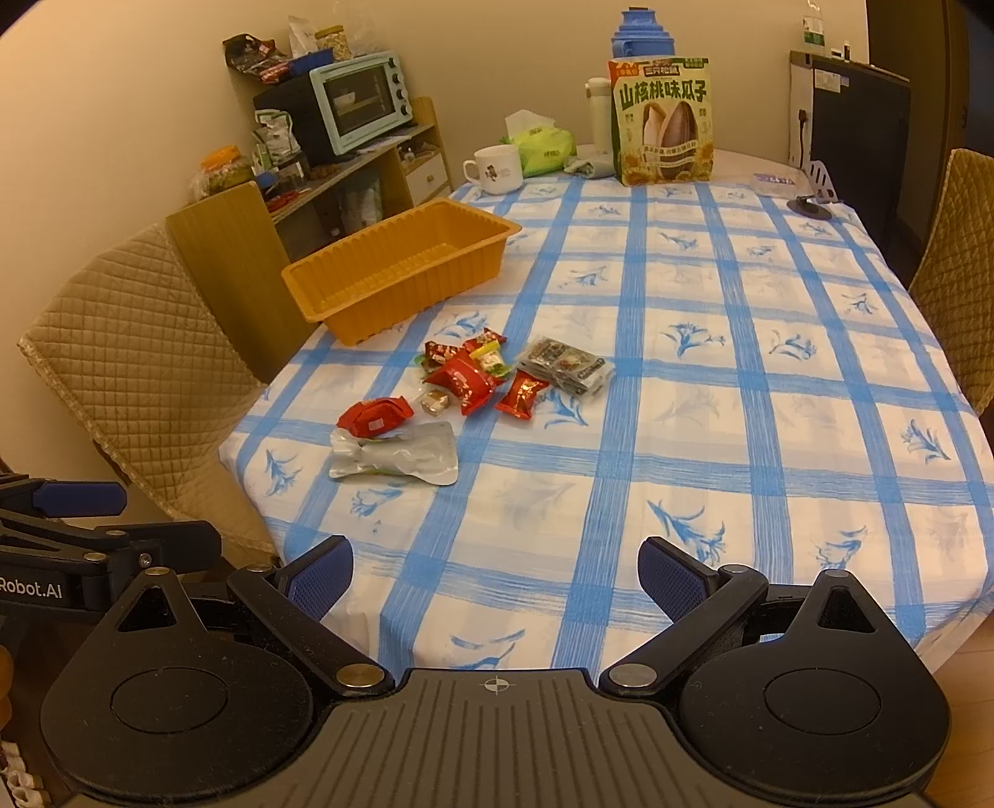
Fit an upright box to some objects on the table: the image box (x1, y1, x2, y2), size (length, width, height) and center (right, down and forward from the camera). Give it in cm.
- clear plastic snack packet: [329, 421, 458, 485], [11.5, 3.9, 2.5], [-9.1, 4.3, 37.7] cm
- clear plastic snack packet: [519, 336, 614, 398], [8.3, 4.0, 2.2], [6.2, -3.1, 41.6] cm

